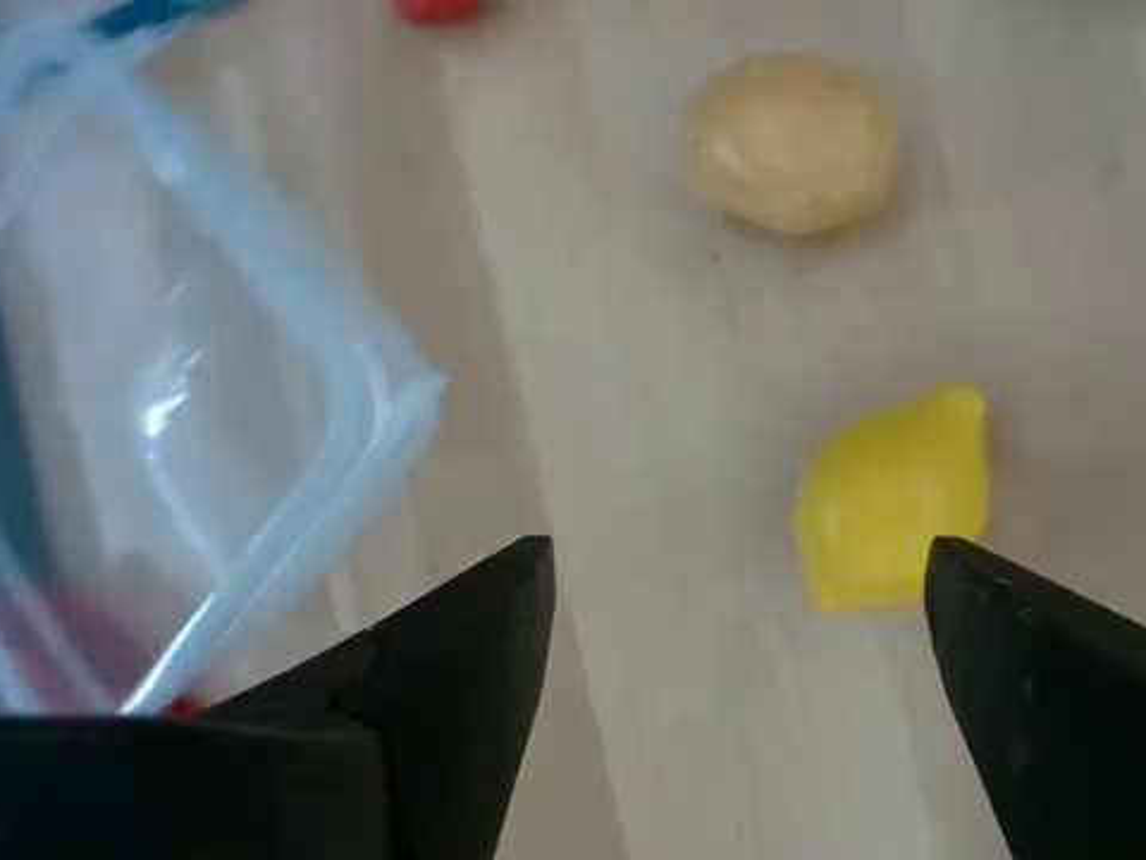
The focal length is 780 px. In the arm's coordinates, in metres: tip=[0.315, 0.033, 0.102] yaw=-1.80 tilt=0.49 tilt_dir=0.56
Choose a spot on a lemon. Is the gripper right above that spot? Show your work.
Lemon: at (894, 498)
Going straight down, the gripper lands at: (835, 517)
Gap right in the picture: about 0.013 m
Gap up in the picture: about 0.005 m
Picture right, in the arm's axes = (cos(yaw), sin(yaw)) = (cos(-1.80), sin(-1.80)) = (-0.227, -0.974)
Picture up, in the arm's axes = (-sin(yaw), cos(yaw)) = (0.974, -0.227)
Move = gap right * picture right + gap up * picture up = 0.013 * (-0.227, -0.974) + 0.005 * (0.974, -0.227) = (0.002, -0.014) m
Target = tip + move = (0.315, 0.033) + (0.002, -0.014) = (0.317, 0.019) m
Distance to move = sqrt(0.002^2 + (-0.014)^2) = 0.014 m
Lined up (within 0.02 m)? 0.014 < 0.02, so yes
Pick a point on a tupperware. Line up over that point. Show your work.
Tupperware: at (120, 381)
Going straight down, the gripper lands at: (835, 517)
Gap right in the picture: about -0.286 m
Gap up in the picture: about 0.041 m
Picture right, in the arm's axes = (cos(yaw), sin(yaw)) = (cos(-1.80), sin(-1.80)) = (-0.227, -0.974)
Picture up, in the arm's axes = (-sin(yaw), cos(yaw)) = (0.974, -0.227)
Move = gap right * picture right + gap up * picture up = -0.286 * (-0.227, -0.974) + 0.041 * (0.974, -0.227) = (0.105, 0.269) m
Target = tip + move = (0.315, 0.033) + (0.105, 0.269) = (0.420, 0.302) m
Distance to move = sqrt(0.105^2 + 0.269^2) = 0.289 m
Lined up before the move (within 0.02 m)? 0.289 >= 0.02, so no
